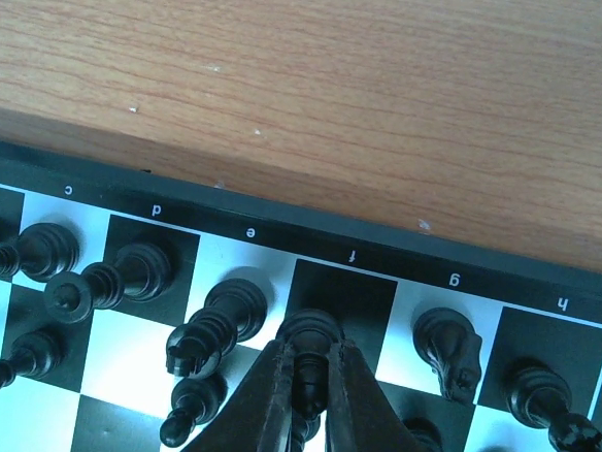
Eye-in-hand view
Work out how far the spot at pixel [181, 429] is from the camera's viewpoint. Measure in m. 0.11 metres
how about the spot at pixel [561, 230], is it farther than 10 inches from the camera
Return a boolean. False
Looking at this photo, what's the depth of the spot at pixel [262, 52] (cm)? 14 centimetres
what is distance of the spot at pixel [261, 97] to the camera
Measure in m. 0.14 metres
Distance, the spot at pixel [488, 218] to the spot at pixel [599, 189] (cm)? 4 centimetres
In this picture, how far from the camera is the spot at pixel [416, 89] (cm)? 13 centimetres
